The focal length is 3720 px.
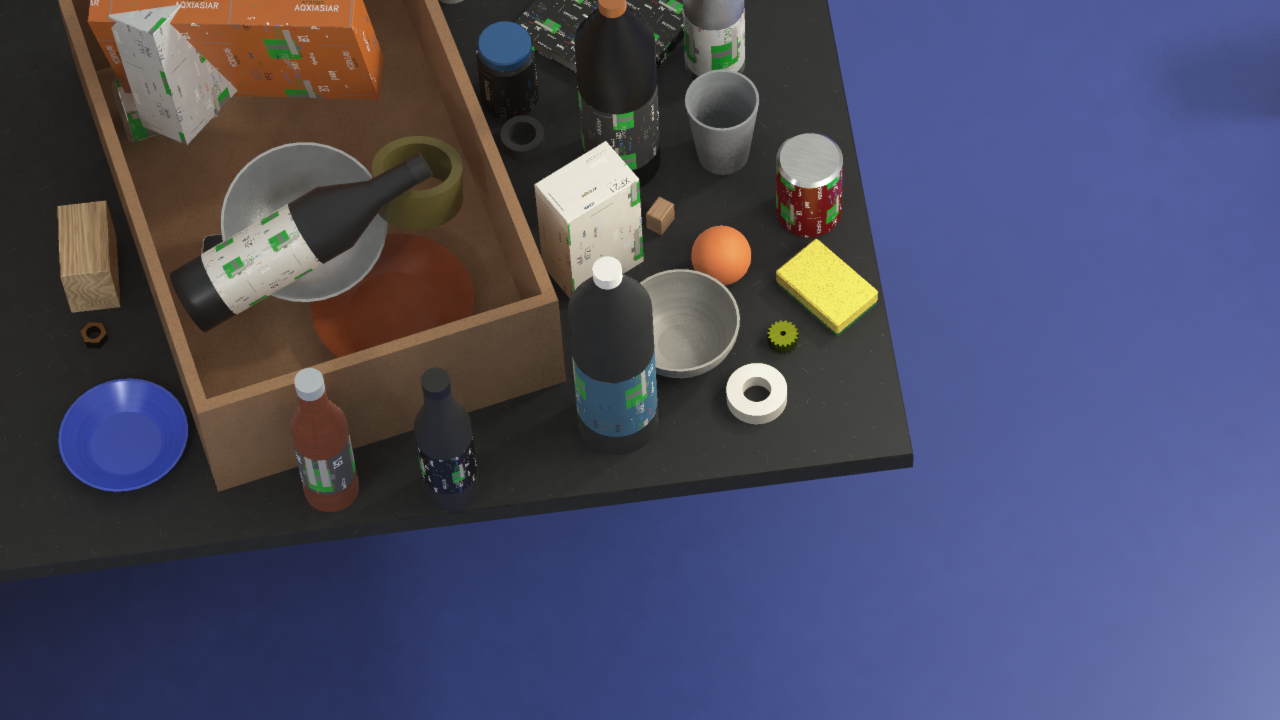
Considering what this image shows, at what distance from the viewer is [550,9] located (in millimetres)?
4336

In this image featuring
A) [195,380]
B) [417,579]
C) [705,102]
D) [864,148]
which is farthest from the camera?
[864,148]

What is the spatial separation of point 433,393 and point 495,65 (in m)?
0.514

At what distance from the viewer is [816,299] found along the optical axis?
4116mm

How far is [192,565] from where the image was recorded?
4879 mm

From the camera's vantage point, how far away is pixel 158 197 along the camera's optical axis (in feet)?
13.910

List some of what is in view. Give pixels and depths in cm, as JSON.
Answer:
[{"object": "sponge", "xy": [826, 287], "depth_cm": 412.3}, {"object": "plate", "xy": [396, 297], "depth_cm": 415.6}]

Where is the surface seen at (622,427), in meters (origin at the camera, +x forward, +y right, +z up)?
(4.002, -0.019, -0.073)

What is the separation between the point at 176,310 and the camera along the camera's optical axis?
4161 millimetres

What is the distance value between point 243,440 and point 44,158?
1.674 ft

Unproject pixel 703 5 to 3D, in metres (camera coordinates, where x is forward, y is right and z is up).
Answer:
(4.179, 0.071, 0.398)

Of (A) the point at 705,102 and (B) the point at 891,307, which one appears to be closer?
(A) the point at 705,102

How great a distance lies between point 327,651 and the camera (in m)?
4.808

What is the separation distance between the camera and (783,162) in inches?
161.77

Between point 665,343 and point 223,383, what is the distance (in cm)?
49.1

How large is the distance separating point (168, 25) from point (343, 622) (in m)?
1.068

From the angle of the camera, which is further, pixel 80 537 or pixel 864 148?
pixel 864 148

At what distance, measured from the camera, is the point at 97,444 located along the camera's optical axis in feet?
13.368
